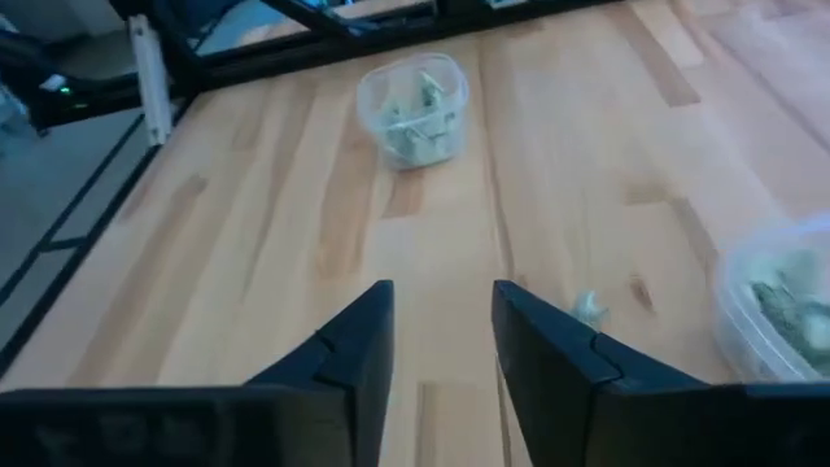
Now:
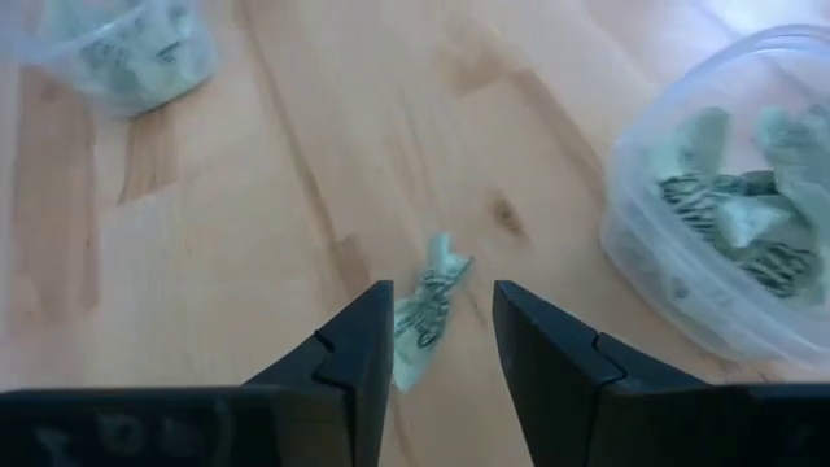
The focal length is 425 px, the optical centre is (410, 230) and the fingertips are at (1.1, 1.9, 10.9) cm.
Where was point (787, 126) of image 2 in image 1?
out of view
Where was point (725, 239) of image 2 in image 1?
[806, 340]
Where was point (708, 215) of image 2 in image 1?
[793, 321]
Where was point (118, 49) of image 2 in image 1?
[411, 131]
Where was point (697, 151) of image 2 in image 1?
[792, 276]
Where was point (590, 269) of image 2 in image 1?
[702, 349]
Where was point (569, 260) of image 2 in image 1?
[685, 337]
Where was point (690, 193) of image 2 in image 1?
[782, 302]
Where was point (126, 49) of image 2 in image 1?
[415, 131]
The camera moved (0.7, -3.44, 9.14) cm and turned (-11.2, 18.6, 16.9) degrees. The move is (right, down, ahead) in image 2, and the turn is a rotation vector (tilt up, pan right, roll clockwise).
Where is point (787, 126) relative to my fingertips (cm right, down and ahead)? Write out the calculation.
In image 1: out of view, so can't triangulate
Estimated depth ≈ 12.2 cm
Right of the camera ≈ 11.0 cm
Down from the camera ≈ -3.0 cm
From the fingertips = (right, down, depth) − fingertips = (11.0, -3.0, 12.2) − (1.1, 1.9, 10.9) = (9.9, -4.9, 1.3) cm
Would the fingertips close on that exact spot? no
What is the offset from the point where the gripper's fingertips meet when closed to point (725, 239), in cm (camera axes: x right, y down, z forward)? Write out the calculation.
In image 1: (806, 340)
Lens distortion: small
Without the rotation = (806, 340) rotated by (11.2, -18.6, -16.9) degrees = (603, 165)
Shift in x = 603 − 725 = -122 px
Pixels from centre = 603 − 410 = 193 px
Depth = (focal length × move right − pixels from centre × move ahead) / shift = (425 × 0.7 − 193 × 9.14) / (-122) = (297.5 − 1764.02) / (-122) = -1466.52 / (-122) = 12.0 cm
Right of the camera = (x − centre x) × depth / focal length = (725 − 410) × 12.0 / 425 = 8.9 cm
Down from the camera = (y − centre y) × depth / focal length = (239 − 230) × 12.0 / 425 = 0.3 cm
From the fingertips = (right, down, depth) − fingertips = (8.9, 0.3, 12.0) − (1.1, 1.9, 10.9) = (7.8, -1.6, 1.1) cm
Would the fingertips close on that exact spot? no
